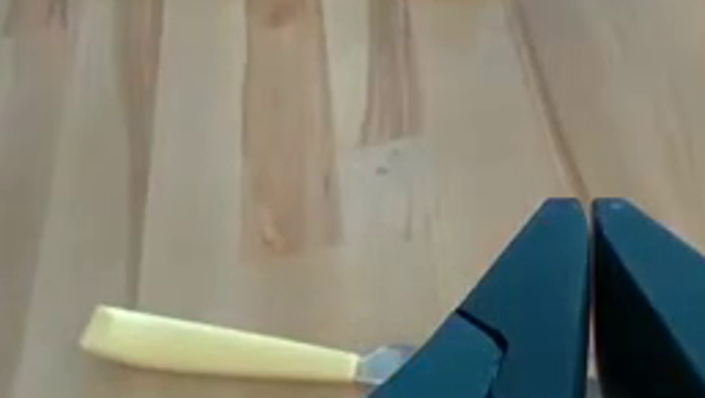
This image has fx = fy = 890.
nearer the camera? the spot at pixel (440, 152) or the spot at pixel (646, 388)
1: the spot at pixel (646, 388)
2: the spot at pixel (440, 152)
1
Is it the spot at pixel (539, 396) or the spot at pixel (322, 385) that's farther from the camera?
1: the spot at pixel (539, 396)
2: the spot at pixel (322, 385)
2
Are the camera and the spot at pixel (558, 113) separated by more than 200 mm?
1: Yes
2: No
1
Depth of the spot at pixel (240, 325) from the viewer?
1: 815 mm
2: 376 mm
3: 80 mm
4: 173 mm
2
